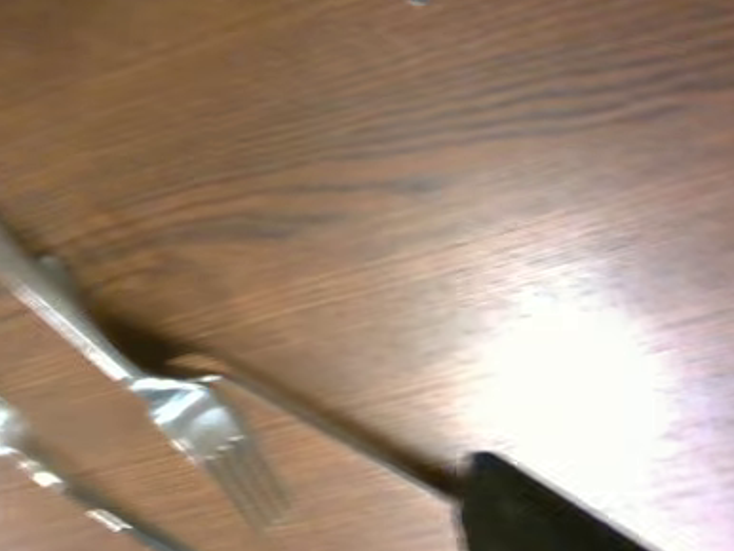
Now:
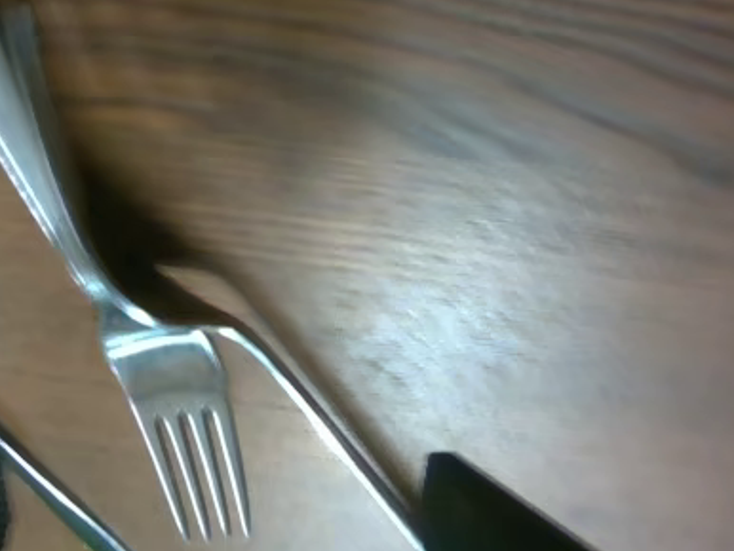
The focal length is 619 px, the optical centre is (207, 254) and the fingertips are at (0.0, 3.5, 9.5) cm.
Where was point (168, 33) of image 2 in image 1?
[121, 238]
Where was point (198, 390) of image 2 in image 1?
[224, 430]
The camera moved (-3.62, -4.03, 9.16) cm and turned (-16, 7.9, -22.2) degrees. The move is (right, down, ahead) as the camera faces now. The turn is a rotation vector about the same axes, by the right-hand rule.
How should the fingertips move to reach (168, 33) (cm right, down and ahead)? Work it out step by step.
In image 1: (121, 238)
Lens distortion: small
Corrected for the turn = (121, 238) rotated by (16, -7.9, 22.2) degrees = (75, 8)
Disparity in x = 75 - 168 = -93 px
Pixels from centre = 75 - 207 = -132 px
Depth = (focal length · move right - pixels from centre · move ahead) / disparity = (619 · (-3.62) - (-132) · 9.16) / (-93) = (-2240.78 - (-1209.12)) / (-93) = -1031.66 / (-93) = 11.1 cm
Right of the camera = (x - centre x) · depth / focal length = (168 - 207) · 11.1 / 619 = -0.7 cm
Down from the camera = (y - centre y) · depth / focal length = (33 - 254) · 11.1 / 619 = -4.0 cm
From the fingertips = (right, down, depth) - fingertips = (-0.7, -4.0, 11.1) - (0.0, 3.5, 9.5) = (-0.7, -7.5, 1.6) cm
Between the fingers? no
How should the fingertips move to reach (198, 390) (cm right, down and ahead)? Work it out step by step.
In image 1: (224, 430)
Lens distortion: small
Corrected for the turn = (224, 430) rotated by (16, -7.9, 22.2) degrees = (107, 235)
Disparity in y = 235 - 390 = -155 px
Pixels from centre = 235 - 254 = -19 px
Depth = (focal length · move down - pixels from centre · move ahead) / disparity = (619 · (-4.03) - (-19) · 9.16) / (-155) = (-2494.57 - (-174.04)) / (-155) = -2320.53 / (-155) = 15.0 cm
Right of the camera = (x - centre x) · depth / focal length = (198 - 207) · 15.0 / 619 = -0.2 cm
Down from the camera = (y - centre y) · depth / focal length = (390 - 254) · 15.0 / 619 = 3.3 cm
From the fingertips = (right, down, depth) - fingertips = (-0.2, 3.3, 15.0) - (0.0, 3.5, 9.5) = (-0.2, -0.2, 5.5) cm
Between the fingers? no
